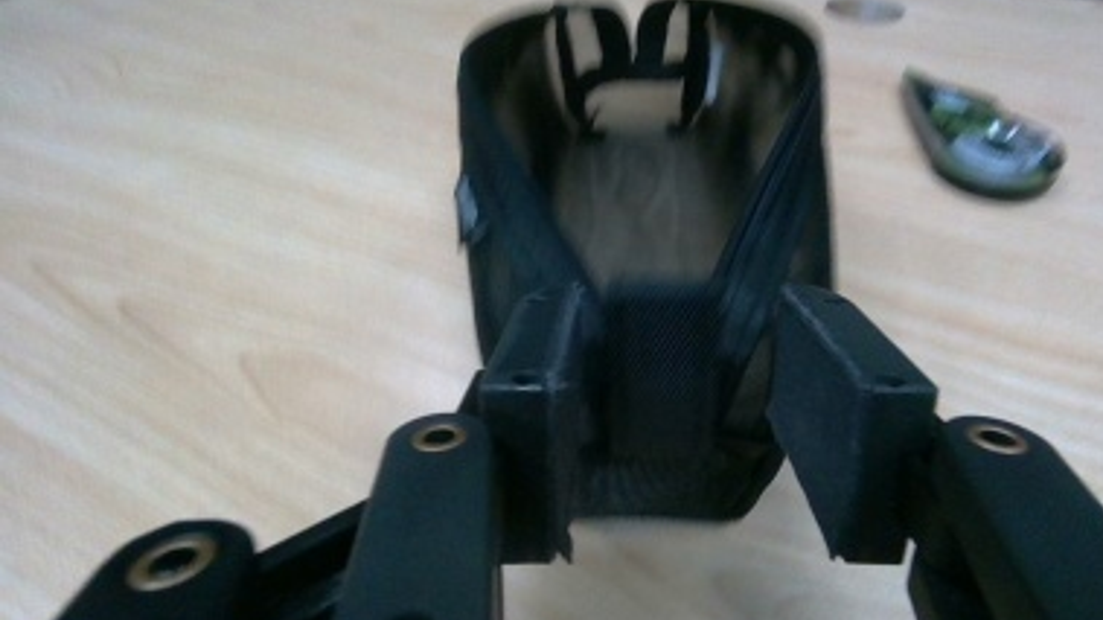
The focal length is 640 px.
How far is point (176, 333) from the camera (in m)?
0.209
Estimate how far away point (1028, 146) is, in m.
0.258
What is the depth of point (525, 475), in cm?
7.3
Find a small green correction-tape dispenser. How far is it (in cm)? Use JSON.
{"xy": [996, 155], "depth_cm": 25.6}
